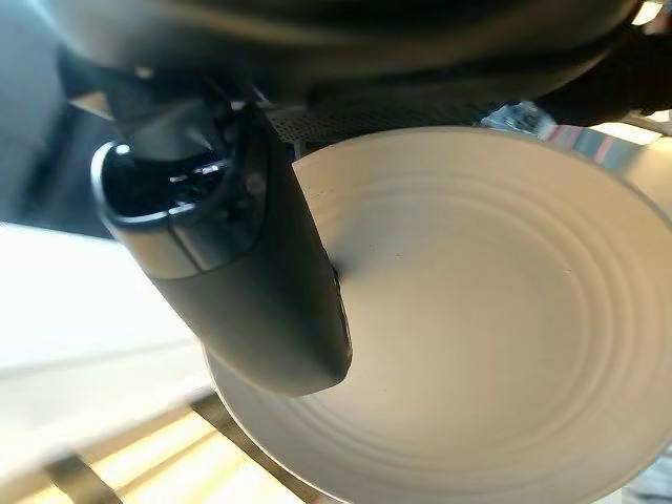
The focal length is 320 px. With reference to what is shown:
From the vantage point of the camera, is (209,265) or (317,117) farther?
(317,117)

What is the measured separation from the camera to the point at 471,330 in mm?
140

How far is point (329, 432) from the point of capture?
0.177 meters

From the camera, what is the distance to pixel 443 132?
0.093 metres

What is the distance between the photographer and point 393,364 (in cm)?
15.7

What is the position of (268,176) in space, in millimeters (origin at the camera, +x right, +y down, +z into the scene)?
(-13, -17, 63)

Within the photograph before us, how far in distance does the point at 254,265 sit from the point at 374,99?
52mm

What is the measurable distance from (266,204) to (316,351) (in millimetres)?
44

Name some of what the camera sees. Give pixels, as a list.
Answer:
- plate (494, 315)

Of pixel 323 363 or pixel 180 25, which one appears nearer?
pixel 180 25

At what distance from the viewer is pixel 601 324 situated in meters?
0.128

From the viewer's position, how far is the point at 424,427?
6.53 inches

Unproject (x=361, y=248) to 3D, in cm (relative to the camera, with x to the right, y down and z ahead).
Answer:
(1.1, -0.6, 13.4)

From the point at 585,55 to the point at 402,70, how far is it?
4.4 centimetres

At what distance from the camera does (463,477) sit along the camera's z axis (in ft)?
0.526

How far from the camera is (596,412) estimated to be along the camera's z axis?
0.136 meters

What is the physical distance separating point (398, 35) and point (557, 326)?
12.8 centimetres

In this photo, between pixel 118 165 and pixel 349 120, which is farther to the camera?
pixel 349 120
